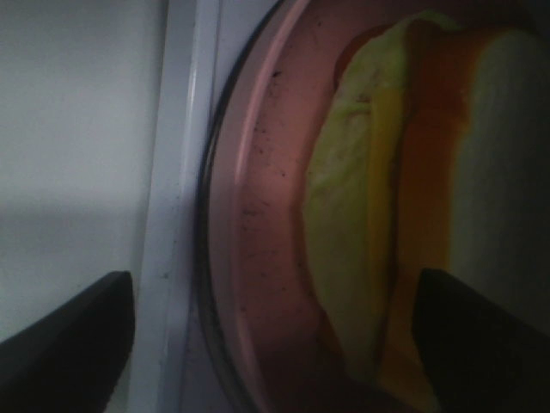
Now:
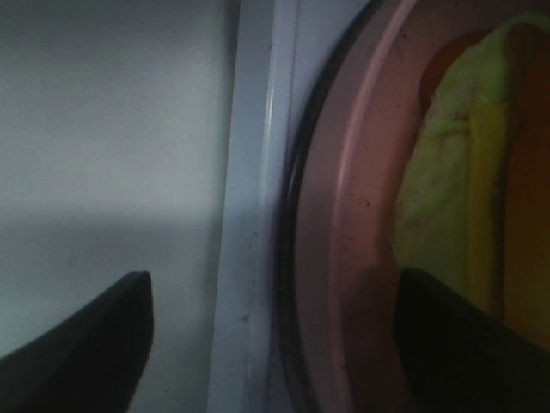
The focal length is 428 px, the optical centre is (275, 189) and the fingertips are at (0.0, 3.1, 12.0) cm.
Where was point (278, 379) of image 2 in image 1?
[196, 332]
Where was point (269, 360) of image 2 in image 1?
[188, 314]
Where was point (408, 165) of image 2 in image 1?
[317, 141]
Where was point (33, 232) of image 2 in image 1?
out of view
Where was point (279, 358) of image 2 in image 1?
[197, 310]
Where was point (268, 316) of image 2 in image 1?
[188, 271]
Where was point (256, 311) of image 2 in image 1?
[176, 268]
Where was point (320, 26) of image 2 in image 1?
[245, 8]
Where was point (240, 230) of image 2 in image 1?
[163, 204]
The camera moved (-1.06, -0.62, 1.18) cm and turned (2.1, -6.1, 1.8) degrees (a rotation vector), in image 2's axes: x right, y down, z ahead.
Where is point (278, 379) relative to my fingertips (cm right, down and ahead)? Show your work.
In image 1: (196, 332)
Lens distortion: small
Without the rotation = (196, 332) rotated by (-2.1, 6.1, -1.8) degrees = (246, 349)
Parallax in x = 246 − 278 = -32 px
Pixels from centre = 246 − 275 = -29 px
Depth = (focal length × move right − pixels from centre × move ahead) ÷ parallax = (428 × (-1.06) − (-29) × 1.18) ÷ (-32) = (-453.68 − (-34.22)) ÷ (-32) = -419.46 ÷ (-32) = 13.1 cm
Right of the camera = (x − centre x) × depth ÷ focal length = (278 − 275) × 13.1 ÷ 428 = 0.1 cm
Down from the camera = (y − centre y) × depth ÷ focal length = (379 − 189) × 13.1 ÷ 428 = 5.8 cm
From the fingertips = (right, down, depth) − fingertips = (0.1, 5.8, 13.1) − (0.0, 3.1, 12.0) = (0.1, 2.7, 1.1) cm
Between the fingers? no
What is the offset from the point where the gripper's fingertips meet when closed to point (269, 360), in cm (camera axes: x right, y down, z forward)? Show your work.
In image 1: (188, 314)
Lens distortion: small
Without the rotation = (188, 314) rotated by (-2.1, 6.1, -1.8) degrees = (238, 331)
Parallax in x = 238 − 269 = -31 px
Pixels from centre = 238 − 275 = -37 px
Depth = (focal length × move right − pixels from centre × move ahead) ÷ parallax = (428 × (-1.06) − (-37) × 1.18) ÷ (-31) = (-453.68 − (-43.66)) ÷ (-31) = -410.02 ÷ (-31) = 13.2 cm
Right of the camera = (x − centre x) × depth ÷ focal length = (269 − 275) × 13.2 ÷ 428 = -0.2 cm
Down from the camera = (y − centre y) × depth ÷ focal length = (360 − 189) × 13.2 ÷ 428 = 5.3 cm
From the fingertips = (right, down, depth) − fingertips = (-0.2, 5.3, 13.2) − (0.0, 3.1, 12.0) = (-0.2, 2.2, 1.2) cm
Between the fingers? no
